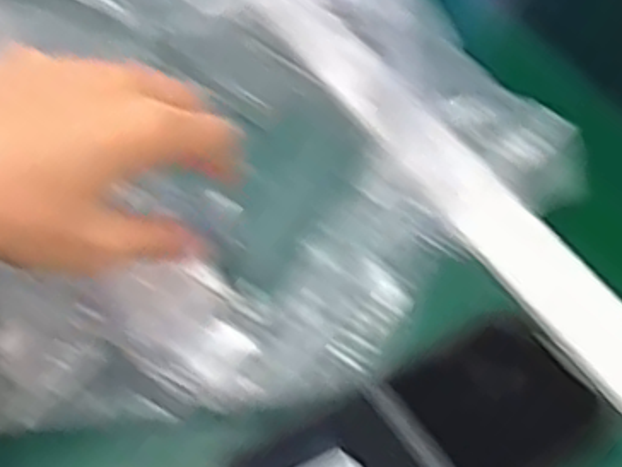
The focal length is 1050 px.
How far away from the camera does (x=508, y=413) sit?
1.510 feet

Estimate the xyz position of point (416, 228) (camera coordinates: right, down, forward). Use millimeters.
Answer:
(52, -2, 516)

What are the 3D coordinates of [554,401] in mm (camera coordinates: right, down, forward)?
(106, 73, 456)

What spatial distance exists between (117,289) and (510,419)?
19.0 centimetres

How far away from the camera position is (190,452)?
1.514 feet

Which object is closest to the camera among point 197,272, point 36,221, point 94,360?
point 36,221

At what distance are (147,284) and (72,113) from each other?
4.91 inches

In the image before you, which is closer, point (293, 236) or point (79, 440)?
point (79, 440)

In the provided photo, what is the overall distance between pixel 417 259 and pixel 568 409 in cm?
10.3

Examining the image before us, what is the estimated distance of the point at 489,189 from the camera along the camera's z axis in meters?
0.536

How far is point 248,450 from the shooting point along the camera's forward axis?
0.455 metres

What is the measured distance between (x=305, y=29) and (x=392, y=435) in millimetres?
283

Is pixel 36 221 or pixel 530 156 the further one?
pixel 530 156

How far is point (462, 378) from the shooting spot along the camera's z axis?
0.474m

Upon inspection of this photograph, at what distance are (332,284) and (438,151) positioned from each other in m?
0.096

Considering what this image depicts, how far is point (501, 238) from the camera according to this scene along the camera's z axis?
52.8cm

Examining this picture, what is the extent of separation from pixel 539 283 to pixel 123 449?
0.214 metres

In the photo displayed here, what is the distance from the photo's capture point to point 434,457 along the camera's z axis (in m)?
0.456

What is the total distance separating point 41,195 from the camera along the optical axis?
39.6 centimetres

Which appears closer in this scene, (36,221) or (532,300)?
(36,221)

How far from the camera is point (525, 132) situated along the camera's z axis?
53.4cm

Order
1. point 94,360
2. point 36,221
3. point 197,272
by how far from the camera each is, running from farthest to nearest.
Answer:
point 197,272 → point 94,360 → point 36,221

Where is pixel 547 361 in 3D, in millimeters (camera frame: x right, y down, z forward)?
(105, 57, 465)
